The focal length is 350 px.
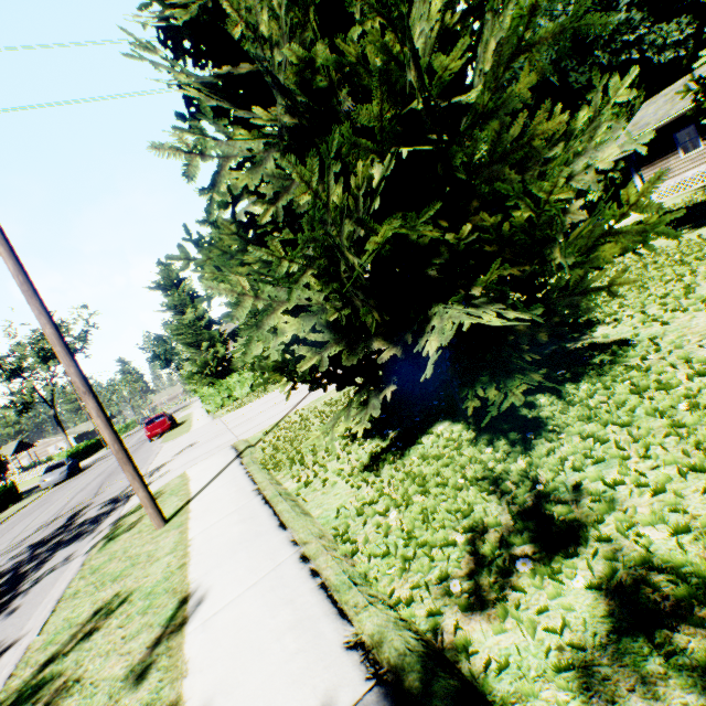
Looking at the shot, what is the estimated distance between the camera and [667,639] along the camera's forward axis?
167 centimetres

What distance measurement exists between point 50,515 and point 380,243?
1838cm

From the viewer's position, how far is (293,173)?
213 centimetres

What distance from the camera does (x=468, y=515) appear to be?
3090 millimetres

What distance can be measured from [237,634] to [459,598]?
183 cm

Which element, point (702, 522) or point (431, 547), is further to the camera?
point (431, 547)

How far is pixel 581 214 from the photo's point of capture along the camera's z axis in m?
4.03

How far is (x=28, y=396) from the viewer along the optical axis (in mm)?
46281

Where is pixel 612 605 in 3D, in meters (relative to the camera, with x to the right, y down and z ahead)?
(1.41, 1.37, 1.92)

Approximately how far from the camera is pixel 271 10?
3.30 meters

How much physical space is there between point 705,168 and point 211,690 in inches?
1257

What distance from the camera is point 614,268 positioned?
9836 millimetres

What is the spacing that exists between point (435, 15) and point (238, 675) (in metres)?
5.73

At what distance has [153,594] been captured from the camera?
4.10m

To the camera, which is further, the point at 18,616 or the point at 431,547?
the point at 18,616

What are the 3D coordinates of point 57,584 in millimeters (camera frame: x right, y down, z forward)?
(-5228, 4094, 6254)

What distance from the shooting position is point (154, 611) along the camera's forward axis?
3.73 meters

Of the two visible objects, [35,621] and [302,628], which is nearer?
[302,628]

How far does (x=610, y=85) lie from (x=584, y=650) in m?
4.76

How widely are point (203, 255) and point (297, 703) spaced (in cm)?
411

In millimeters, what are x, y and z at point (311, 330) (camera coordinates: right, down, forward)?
(-437, -239, 3727)

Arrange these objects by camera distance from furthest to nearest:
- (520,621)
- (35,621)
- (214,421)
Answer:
(214,421), (35,621), (520,621)

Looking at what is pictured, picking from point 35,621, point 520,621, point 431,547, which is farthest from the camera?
point 35,621
